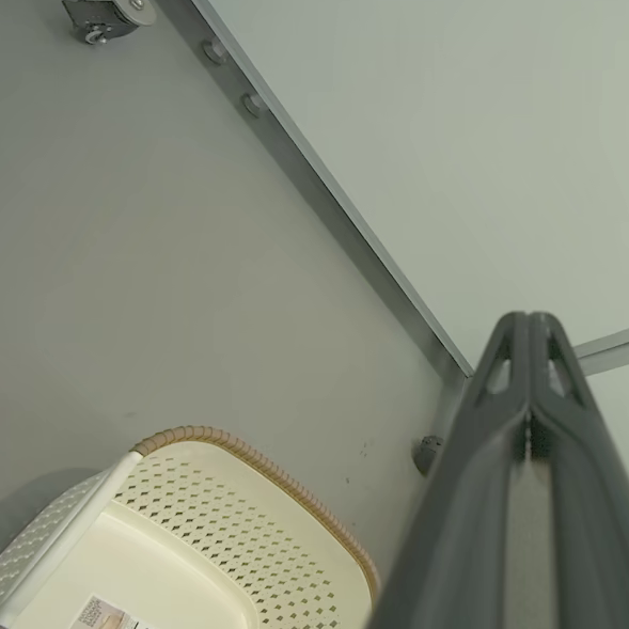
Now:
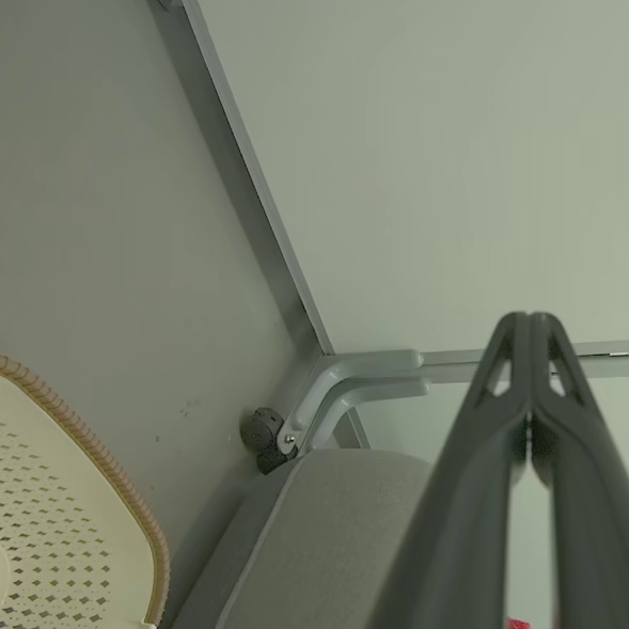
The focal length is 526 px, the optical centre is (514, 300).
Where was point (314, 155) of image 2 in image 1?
[409, 198]
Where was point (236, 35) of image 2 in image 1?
[317, 117]
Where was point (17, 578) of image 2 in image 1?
[264, 617]
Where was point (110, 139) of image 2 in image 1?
[244, 237]
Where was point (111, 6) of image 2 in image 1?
[215, 128]
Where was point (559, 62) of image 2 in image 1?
[604, 33]
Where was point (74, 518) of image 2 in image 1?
[296, 555]
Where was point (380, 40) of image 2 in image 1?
[435, 75]
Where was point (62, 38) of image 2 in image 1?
[187, 166]
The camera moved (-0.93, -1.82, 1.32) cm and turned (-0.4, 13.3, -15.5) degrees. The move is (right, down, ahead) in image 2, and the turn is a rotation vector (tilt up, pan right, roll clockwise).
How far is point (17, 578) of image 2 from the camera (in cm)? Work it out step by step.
In image 1: (264, 617)
Lens distortion: too large to triangulate
Depth: about 42.9 cm
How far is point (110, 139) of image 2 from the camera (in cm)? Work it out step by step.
In image 1: (244, 237)
Lens distortion: too large to triangulate
Depth: about 58.5 cm
